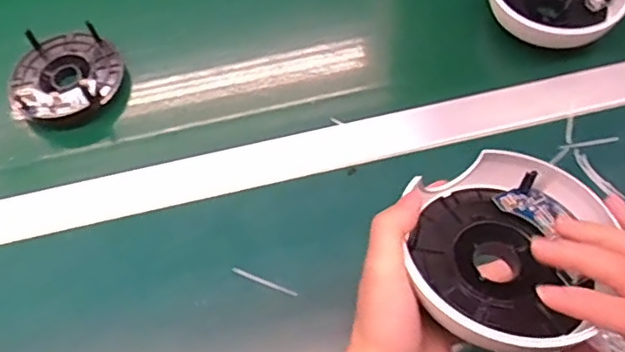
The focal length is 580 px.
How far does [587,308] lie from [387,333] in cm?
9.3

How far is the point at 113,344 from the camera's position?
423 millimetres

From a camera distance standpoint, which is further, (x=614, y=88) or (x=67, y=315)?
(x=614, y=88)

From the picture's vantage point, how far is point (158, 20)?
122.5cm

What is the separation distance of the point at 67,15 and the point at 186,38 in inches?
9.77

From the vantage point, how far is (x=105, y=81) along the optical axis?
519mm

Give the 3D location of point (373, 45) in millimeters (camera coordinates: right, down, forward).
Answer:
(124, -267, 1185)

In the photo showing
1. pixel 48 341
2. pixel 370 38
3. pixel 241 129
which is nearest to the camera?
pixel 48 341

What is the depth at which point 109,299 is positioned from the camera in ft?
1.439

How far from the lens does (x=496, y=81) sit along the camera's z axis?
1.056 meters

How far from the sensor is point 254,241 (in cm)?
44.6

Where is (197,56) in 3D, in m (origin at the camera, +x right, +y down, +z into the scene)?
(-0.258, -0.269, 1.290)

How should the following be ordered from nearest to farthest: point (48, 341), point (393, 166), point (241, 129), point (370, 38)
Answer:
point (48, 341), point (393, 166), point (241, 129), point (370, 38)

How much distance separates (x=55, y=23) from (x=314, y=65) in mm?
837

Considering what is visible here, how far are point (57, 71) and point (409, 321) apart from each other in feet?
1.345

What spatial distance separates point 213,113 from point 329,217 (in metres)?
0.170

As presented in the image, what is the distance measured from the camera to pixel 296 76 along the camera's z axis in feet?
1.733

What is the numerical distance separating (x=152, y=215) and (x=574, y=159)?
341 mm

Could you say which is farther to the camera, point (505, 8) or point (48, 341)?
point (505, 8)

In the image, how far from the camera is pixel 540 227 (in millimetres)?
335

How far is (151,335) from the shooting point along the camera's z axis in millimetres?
424

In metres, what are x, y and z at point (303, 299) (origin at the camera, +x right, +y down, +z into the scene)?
(-0.007, 0.089, 0.424)

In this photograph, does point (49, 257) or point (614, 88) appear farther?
point (614, 88)
